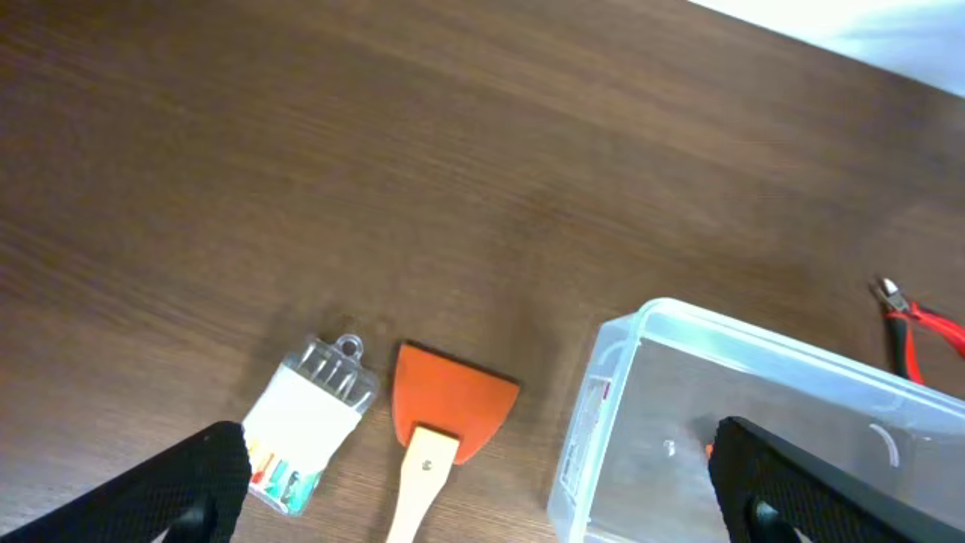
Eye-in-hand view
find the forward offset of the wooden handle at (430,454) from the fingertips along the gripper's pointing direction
About 18.9 centimetres.
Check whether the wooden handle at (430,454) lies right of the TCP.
No.
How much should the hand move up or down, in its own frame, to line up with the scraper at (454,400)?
Shift 17.7 centimetres down.
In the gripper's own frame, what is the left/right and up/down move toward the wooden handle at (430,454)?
Shift 3.9 centimetres left and 20.2 centimetres down.
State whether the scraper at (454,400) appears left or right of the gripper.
left
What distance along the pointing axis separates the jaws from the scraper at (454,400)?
The scraper at (454,400): 21.8 centimetres.
